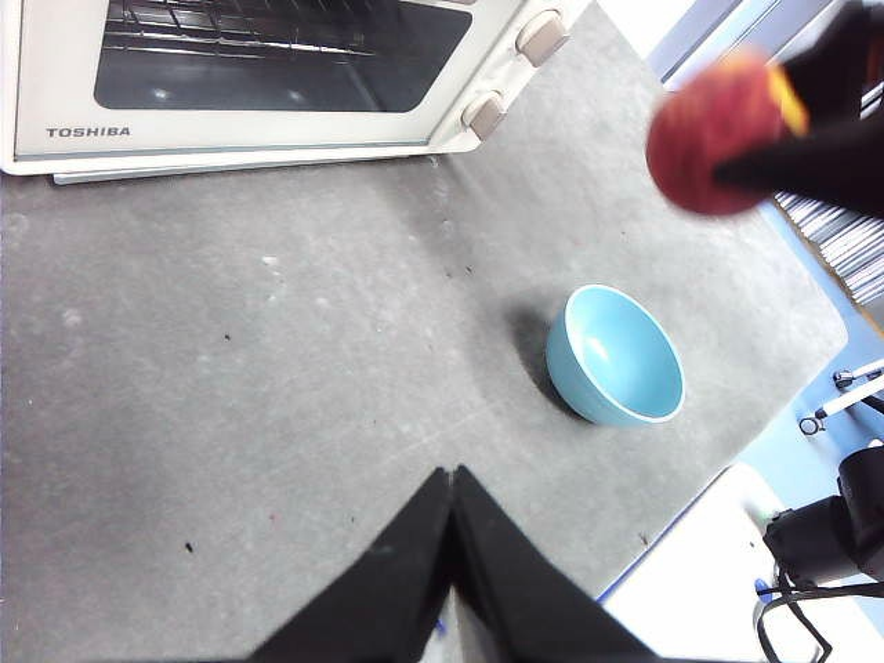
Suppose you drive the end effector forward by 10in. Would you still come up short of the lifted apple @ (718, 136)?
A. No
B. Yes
A.
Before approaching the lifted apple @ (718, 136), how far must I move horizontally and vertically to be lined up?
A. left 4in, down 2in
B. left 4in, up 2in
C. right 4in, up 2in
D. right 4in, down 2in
C.
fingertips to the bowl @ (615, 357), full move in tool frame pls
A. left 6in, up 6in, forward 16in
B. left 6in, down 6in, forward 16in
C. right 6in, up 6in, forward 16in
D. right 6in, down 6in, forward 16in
D.
